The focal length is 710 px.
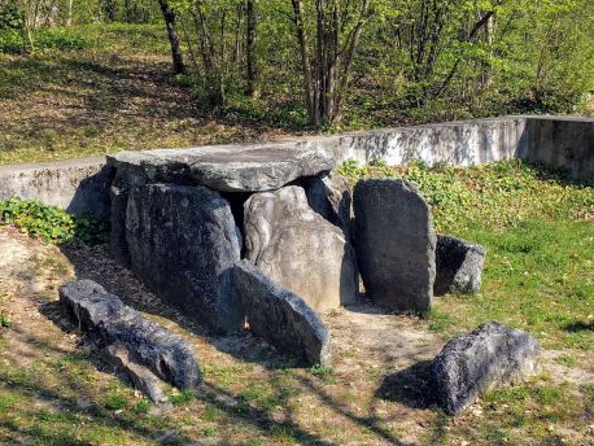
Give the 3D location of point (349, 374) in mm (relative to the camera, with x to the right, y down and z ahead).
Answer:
(515, 1471, 6963)

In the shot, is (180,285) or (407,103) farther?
(407,103)

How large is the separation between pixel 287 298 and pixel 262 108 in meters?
8.90

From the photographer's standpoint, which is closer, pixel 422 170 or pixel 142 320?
pixel 142 320

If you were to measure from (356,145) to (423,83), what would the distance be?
3.18 metres

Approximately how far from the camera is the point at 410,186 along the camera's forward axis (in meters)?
8.58

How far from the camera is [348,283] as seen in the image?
29.1 ft

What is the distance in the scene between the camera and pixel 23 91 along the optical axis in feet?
53.5

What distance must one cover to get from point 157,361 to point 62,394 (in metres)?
0.85

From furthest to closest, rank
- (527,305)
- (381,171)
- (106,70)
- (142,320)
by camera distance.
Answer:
(106,70) > (381,171) > (527,305) > (142,320)

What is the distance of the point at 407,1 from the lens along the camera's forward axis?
42.3ft

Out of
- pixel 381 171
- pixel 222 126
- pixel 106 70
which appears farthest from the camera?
pixel 106 70

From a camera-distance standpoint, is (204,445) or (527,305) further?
(527,305)

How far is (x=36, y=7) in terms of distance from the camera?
2192cm

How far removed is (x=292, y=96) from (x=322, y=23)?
3.39 m

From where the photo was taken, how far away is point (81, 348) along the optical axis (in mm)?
7227

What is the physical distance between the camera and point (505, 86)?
53.8ft

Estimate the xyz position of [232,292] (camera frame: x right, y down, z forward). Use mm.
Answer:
(-704, 765, 7933)

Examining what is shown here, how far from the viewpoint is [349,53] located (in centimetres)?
1344

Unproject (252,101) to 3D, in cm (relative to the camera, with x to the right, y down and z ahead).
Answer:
(-98, -267, 1574)

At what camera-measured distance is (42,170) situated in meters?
9.55

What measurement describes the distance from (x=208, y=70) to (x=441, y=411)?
37.4 feet

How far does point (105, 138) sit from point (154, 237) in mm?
5582
